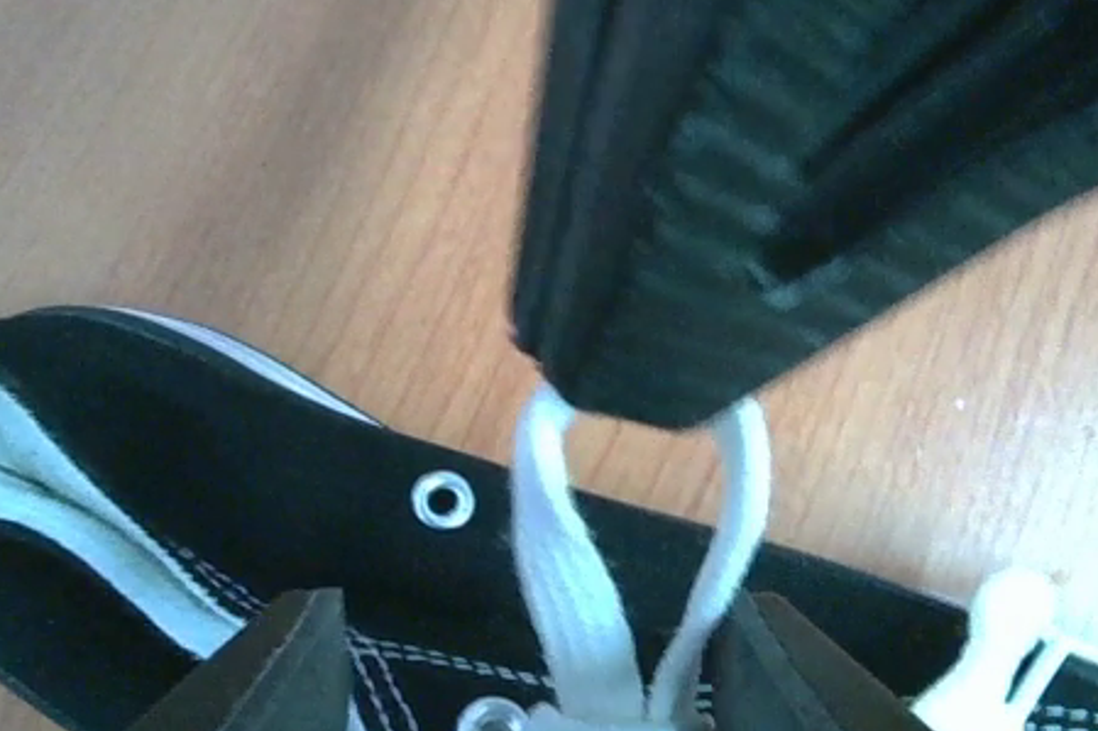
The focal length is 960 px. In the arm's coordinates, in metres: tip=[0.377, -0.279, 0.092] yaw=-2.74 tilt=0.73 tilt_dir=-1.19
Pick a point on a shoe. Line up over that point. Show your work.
Shoe: at (91, 485)
Going straight down, the gripper lands at: (534, 652)
Error right in the image ≈ -0.059 m
Error up in the image ≈ 0.020 m
Image right, in the arm's axes = (cos(yaw), sin(yaw)) = (cos(-2.74), sin(-2.74)) = (-0.920, -0.391)
Image up, in the arm's axes = (-sin(yaw), cos(yaw)) = (0.391, -0.920)
Move = error right · image right + error up · image up = -0.059 · (-0.920, -0.391) + 0.020 · (0.391, -0.920) = (0.062, 0.005) m
New position = tip + move = (0.377, -0.279) + (0.062, 0.005) = (0.439, -0.274) m
Distance to move = √(0.062² + 0.005²) = 0.062 m
Lined up already (within 0.02 m)? 0.062 ≥ 0.02, so no
